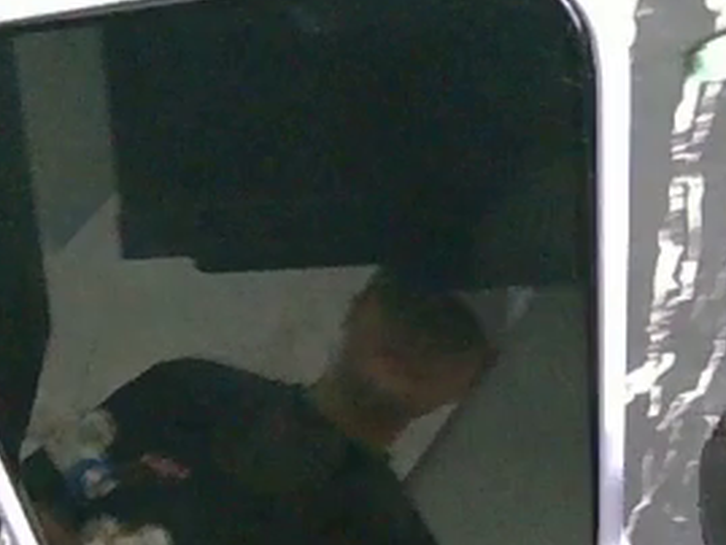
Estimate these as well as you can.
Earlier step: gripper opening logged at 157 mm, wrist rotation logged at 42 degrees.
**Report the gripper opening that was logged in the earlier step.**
The logged gripper opening was 157 mm.

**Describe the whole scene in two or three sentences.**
A device with a dark, shiny screen and a pale rim fills most of the view. The screen reflects a blurry person in a dark top, with pale and dark areas behind them. To the right of the device is a grey surface with bright, wrinkled-looking glare.

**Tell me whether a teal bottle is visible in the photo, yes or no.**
No, there is no teal bottle in view.

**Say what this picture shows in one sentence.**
A close-up of a dark, glossy screen with a light-coloured frame, reflecting a person in dark clothing.

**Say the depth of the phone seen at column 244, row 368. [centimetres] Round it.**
Roughly 13 cm.

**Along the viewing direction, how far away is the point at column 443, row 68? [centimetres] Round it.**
Roughly 10 cm.

